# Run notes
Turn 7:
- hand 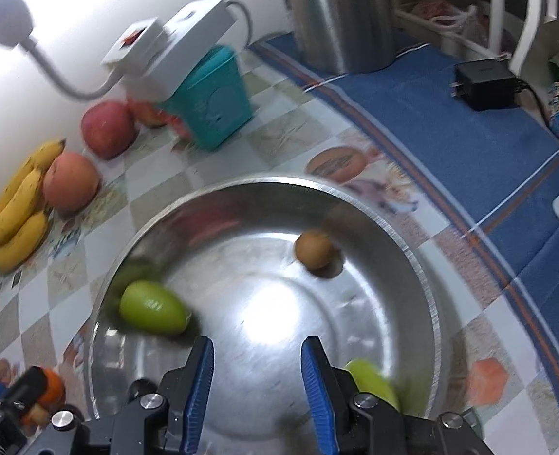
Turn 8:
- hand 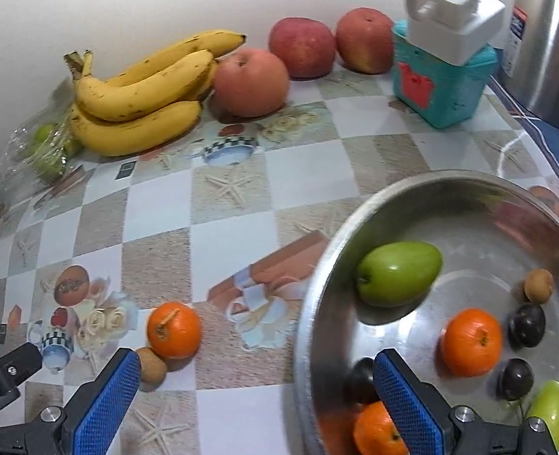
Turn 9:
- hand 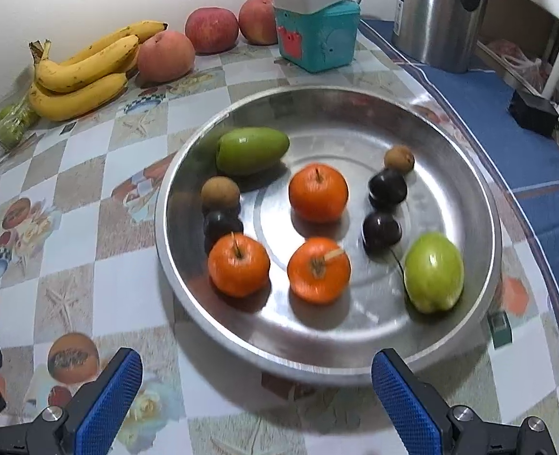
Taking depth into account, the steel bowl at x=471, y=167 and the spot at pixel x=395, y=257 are 9.9 centimetres apart.
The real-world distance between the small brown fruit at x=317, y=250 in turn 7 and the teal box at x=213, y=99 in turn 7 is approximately 16.8 centimetres.
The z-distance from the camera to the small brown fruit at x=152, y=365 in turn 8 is 16.1 centimetres.
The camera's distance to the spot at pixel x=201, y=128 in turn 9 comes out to 22.3 centimetres.
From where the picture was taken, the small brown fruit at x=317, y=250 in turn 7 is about 18.2 centimetres away.
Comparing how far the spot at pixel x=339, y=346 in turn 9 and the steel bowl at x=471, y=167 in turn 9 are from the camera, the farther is the steel bowl at x=471, y=167 in turn 9.
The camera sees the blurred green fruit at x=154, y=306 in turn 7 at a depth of 17.8 centimetres.
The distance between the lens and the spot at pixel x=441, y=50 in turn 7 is 31.5 centimetres.
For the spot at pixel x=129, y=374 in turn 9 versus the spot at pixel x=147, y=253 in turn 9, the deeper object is the spot at pixel x=147, y=253 in turn 9.
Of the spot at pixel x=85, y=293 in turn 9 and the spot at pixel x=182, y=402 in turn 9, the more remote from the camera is the spot at pixel x=85, y=293 in turn 9.
